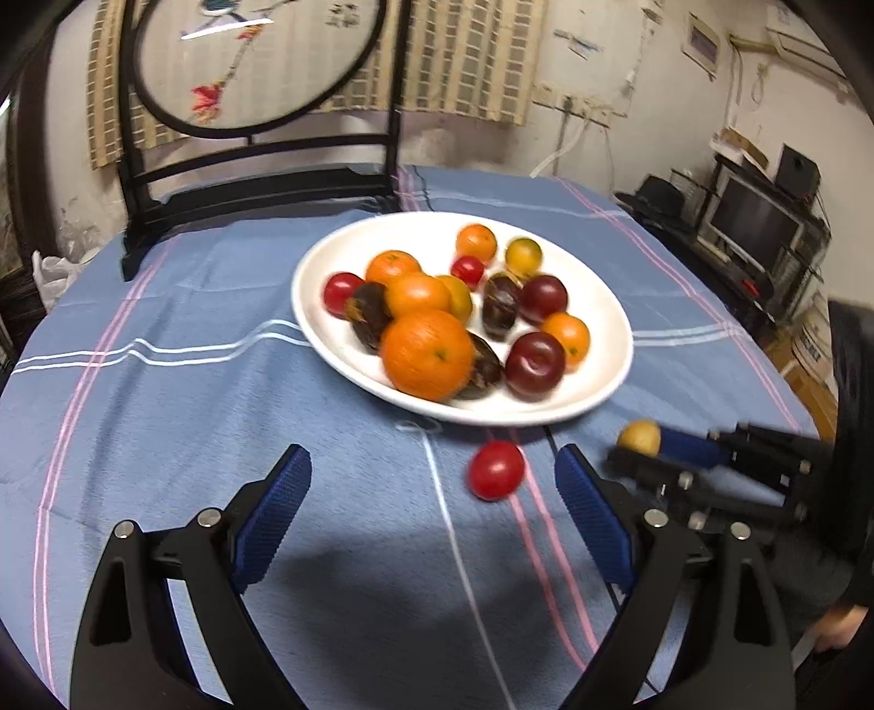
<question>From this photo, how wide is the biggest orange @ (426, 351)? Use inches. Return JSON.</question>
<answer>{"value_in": 1.7}</answer>
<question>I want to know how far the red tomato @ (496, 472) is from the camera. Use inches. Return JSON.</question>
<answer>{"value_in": 5.9}</answer>
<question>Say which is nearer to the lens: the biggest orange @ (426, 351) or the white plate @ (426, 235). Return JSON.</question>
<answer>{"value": "biggest orange"}</answer>
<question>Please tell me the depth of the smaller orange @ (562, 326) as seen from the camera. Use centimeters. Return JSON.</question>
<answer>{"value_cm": 20.5}</answer>
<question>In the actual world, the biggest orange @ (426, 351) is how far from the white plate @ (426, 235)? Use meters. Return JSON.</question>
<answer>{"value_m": 0.208}</answer>
